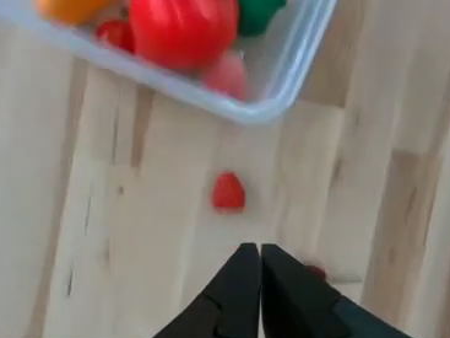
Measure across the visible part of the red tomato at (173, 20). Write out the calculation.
True size ≈ 5.7 cm
Opposite edges: (130, 20), (237, 20)
Size in pixels = 237 − 130 = 107 px
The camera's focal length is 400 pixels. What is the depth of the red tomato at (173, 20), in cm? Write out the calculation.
Distance = focal length × true size ÷ size in pixels = 400 × 5.7 ÷ 107 = 21.3 cm
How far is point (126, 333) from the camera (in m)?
0.269
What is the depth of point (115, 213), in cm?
26.1
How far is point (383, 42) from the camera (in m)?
0.286
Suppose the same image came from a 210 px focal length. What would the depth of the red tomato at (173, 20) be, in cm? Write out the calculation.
Distance = focal length × true size ÷ size in pixels = 210 × 5.7 ÷ 107 = 11.2 cm
